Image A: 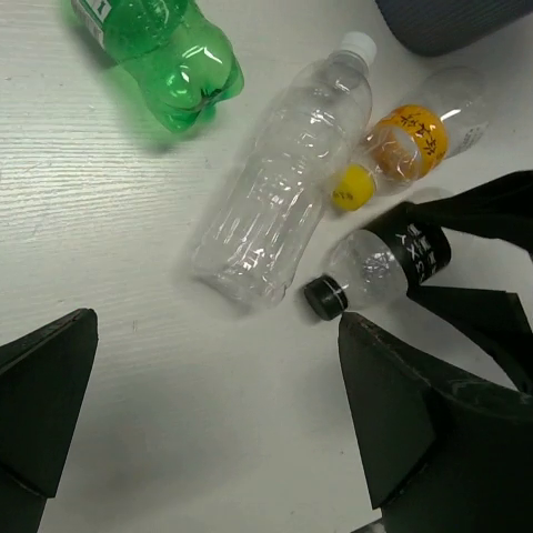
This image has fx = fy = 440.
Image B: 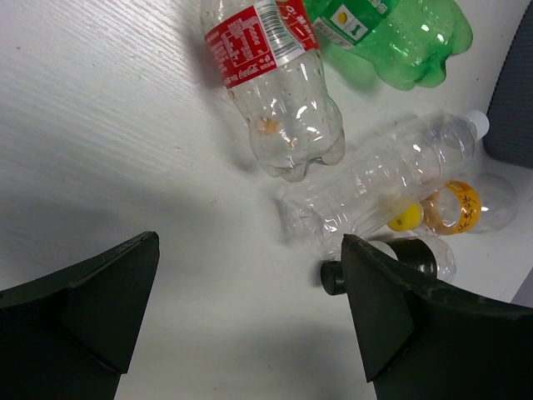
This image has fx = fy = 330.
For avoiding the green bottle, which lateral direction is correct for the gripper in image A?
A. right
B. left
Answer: A. right
